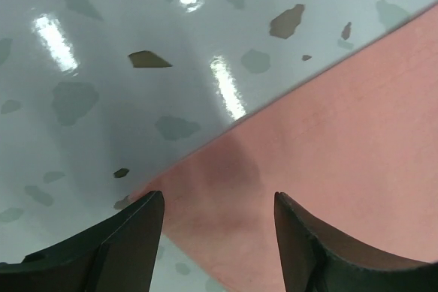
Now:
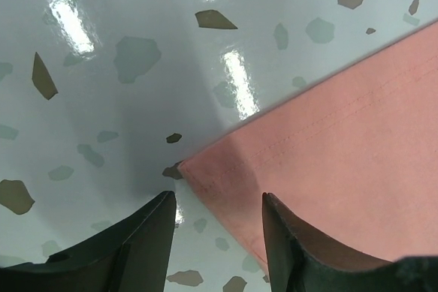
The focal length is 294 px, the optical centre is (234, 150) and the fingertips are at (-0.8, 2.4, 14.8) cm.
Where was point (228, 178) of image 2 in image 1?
[181, 204]
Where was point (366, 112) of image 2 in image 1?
[313, 133]
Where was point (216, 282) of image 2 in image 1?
out of view
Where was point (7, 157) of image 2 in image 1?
out of view
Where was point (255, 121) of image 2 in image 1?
[202, 148]
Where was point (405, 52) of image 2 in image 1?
[344, 74]
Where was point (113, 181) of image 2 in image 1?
[63, 217]
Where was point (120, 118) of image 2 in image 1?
[64, 159]
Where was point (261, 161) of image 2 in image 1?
[212, 185]
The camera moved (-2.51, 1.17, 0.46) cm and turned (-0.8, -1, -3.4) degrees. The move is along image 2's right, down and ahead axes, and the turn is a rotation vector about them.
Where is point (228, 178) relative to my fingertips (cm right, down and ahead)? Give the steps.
Same point in image 1: (181, 204)
Lens distortion: small
Without the rotation = (181, 204) rotated by (0.8, 1, 3.4) degrees = (183, 197)
Shift in x = 183 − 228 = -45 px
Pixels from centre = 183 − 234 = -51 px
Depth = (focal length × move right − pixels from centre × move ahead) / shift = (294 × (-2.51) − (-51) × 0.46) / (-45) = (-737.94 − (-23.46)) / (-45) = -714.48 / (-45) = 15.9 cm
Right of the camera = (x − centre x) × depth / focal length = (228 − 234) × 15.9 / 294 = -0.3 cm
Down from the camera = (y − centre y) × depth / focal length = (178 − 150) × 15.9 / 294 = 1.5 cm
Offset = (right, down, depth) − fingertips = (-0.3, 1.5, 15.9) − (-0.8, 2.4, 14.8) = (0.5, -0.9, 1.1) cm
If I closed now, would that point be between the fingertips? maybe
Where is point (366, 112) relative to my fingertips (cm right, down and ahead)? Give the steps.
Same point in image 1: (313, 133)
Lens distortion: small
Without the rotation = (313, 133) rotated by (0.8, 1, 3.4) degrees = (320, 134)
Shift in x = 320 − 366 = -46 px
Pixels from centre = 320 − 234 = 86 px
Depth = (focal length × move right − pixels from centre × move ahead) / shift = (294 × (-2.51) − 86 × 0.46) / (-46) = (-737.94 − 39.56) / (-46) = -777.5 / (-46) = 16.9 cm
Right of the camera = (x − centre x) × depth / focal length = (366 − 234) × 16.9 / 294 = 7.6 cm
Down from the camera = (y − centre y) × depth / focal length = (112 − 150) × 16.9 / 294 = -2.2 cm
Offset = (right, down, depth) − fingertips = (7.6, -2.2, 16.9) − (-0.8, 2.4, 14.8) = (8.4, -4.6, 2.1) cm
If I closed now, would that point be between the fingertips? no
